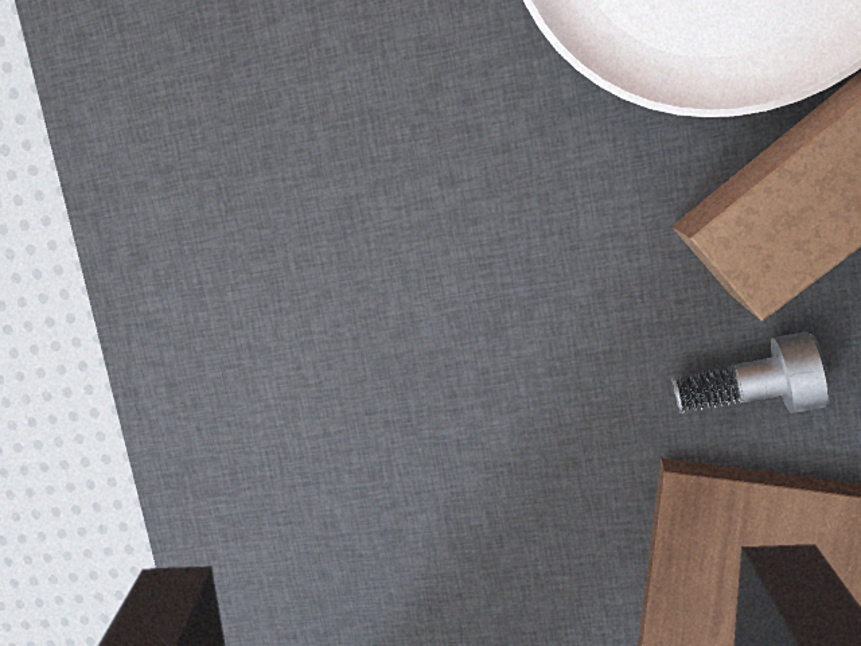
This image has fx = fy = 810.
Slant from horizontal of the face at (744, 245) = 0°
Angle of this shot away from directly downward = 15°
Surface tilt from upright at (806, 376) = 82°
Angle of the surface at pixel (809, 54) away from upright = 65°
